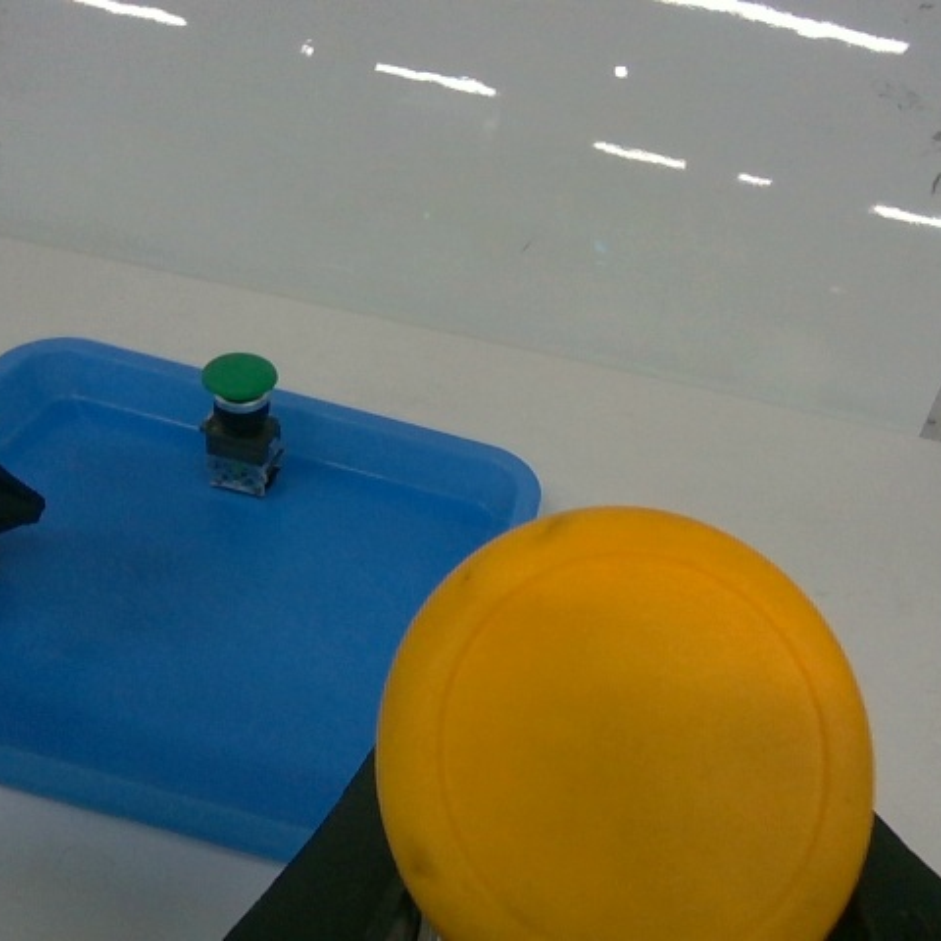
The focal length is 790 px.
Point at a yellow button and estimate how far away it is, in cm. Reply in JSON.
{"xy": [628, 738], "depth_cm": 6.3}
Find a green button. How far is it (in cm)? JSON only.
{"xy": [238, 381], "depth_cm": 39.9}
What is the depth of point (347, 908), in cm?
6.1
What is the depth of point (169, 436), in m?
0.466
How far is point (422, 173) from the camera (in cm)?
58.9
